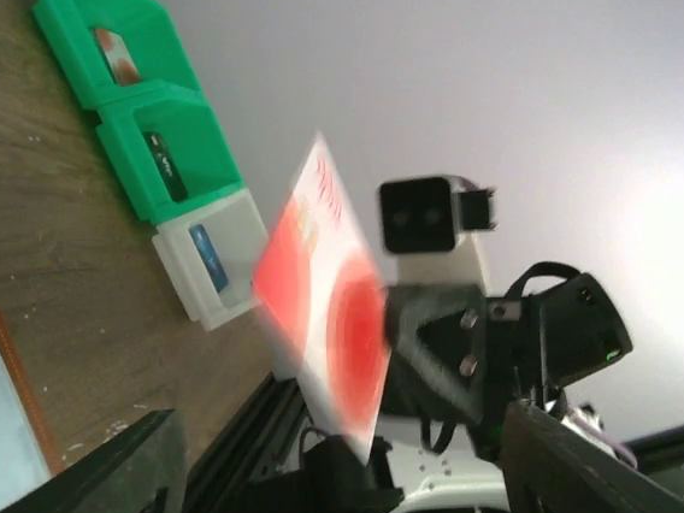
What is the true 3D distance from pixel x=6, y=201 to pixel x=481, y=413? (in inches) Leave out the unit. 13.3
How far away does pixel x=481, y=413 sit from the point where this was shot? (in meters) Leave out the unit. 0.210
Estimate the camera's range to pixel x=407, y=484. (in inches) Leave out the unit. 17.3
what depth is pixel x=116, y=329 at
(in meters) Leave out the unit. 0.391
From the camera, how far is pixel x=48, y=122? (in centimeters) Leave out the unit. 40.8
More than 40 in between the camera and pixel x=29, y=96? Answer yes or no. no
